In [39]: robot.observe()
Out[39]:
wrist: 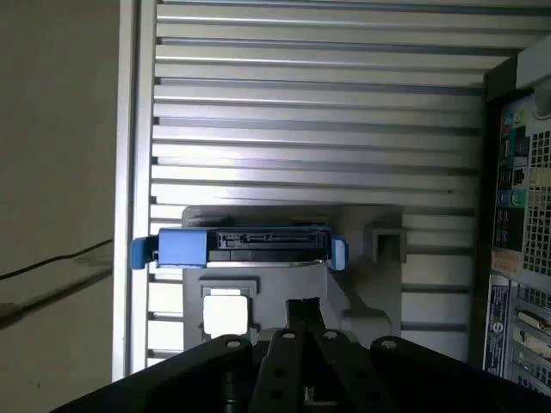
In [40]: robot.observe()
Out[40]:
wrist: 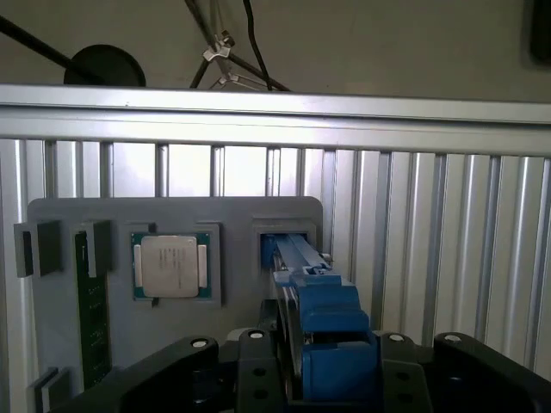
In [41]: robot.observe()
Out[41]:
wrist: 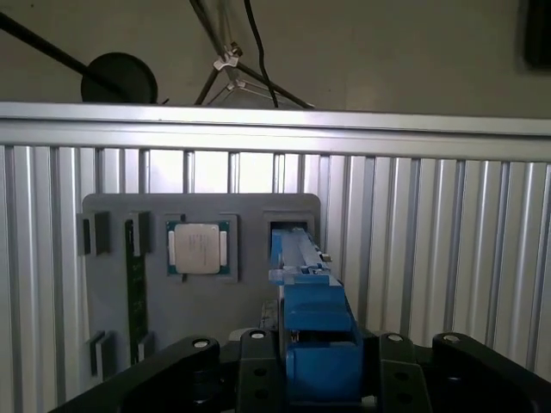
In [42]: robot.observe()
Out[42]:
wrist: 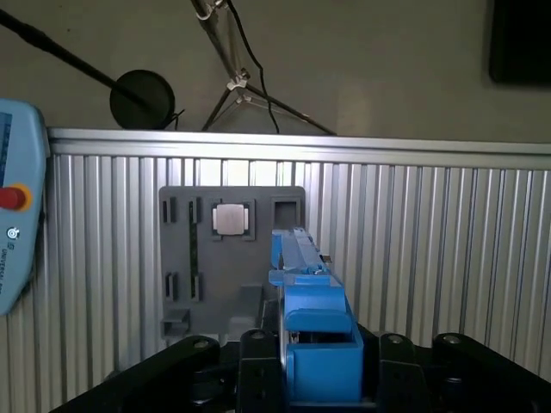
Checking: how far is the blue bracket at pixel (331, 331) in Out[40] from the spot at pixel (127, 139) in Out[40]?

8 inches or so.

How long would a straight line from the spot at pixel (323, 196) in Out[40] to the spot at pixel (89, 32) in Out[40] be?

About 44 inches apart.

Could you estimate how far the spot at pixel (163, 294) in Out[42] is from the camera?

Roughly 18 inches from the viewpoint.

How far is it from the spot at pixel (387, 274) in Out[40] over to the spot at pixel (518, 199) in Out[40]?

About 4 inches, straight-line.

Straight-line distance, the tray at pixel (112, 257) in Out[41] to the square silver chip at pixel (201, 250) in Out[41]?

Best guess: 3 inches.

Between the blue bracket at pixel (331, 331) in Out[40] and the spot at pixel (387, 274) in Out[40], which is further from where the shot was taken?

The spot at pixel (387, 274) in Out[40] is further.

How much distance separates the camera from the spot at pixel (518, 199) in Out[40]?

10 inches or so.

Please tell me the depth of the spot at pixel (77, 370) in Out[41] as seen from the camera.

12 inches, roughly.

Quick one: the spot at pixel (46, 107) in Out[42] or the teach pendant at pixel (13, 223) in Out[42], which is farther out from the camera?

The spot at pixel (46, 107) in Out[42].

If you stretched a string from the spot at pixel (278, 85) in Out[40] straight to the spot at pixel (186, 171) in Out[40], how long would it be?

They're about 27 inches apart.

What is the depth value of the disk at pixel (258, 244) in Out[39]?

The disk at pixel (258, 244) in Out[39] sits about 7 inches away.

